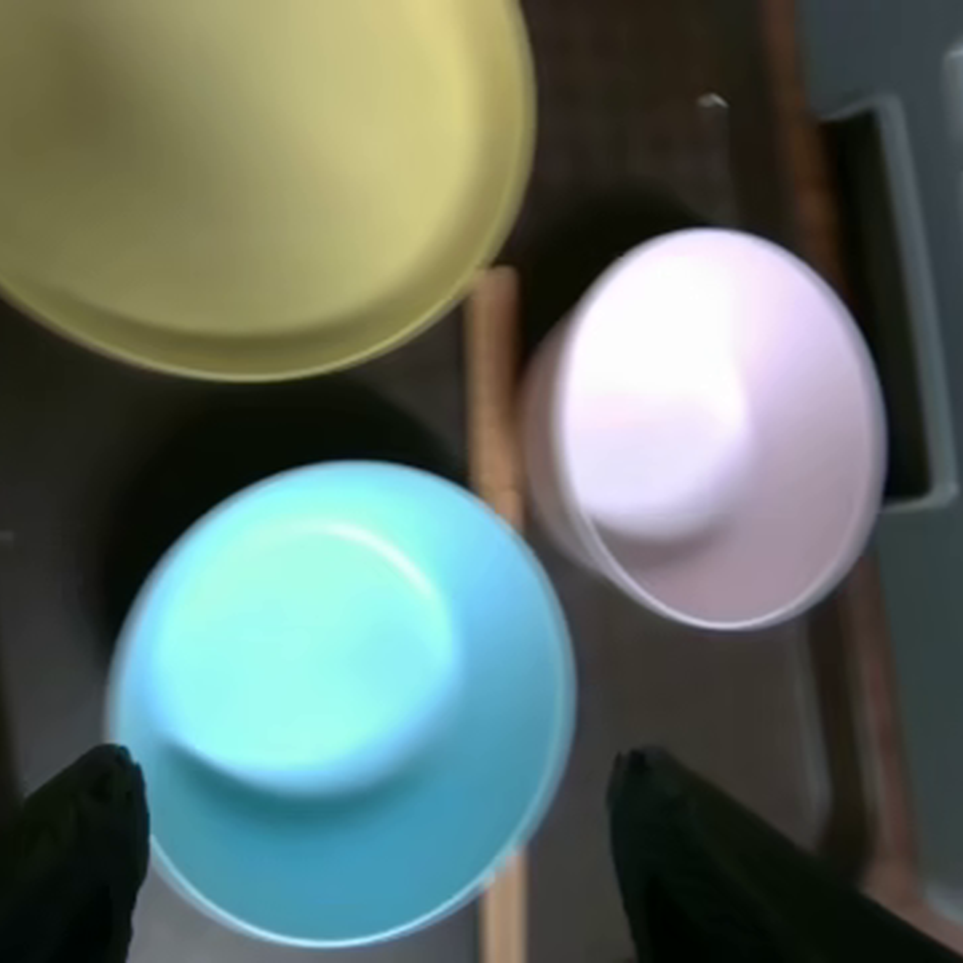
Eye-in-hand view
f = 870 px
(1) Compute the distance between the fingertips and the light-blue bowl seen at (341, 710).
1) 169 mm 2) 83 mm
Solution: 1
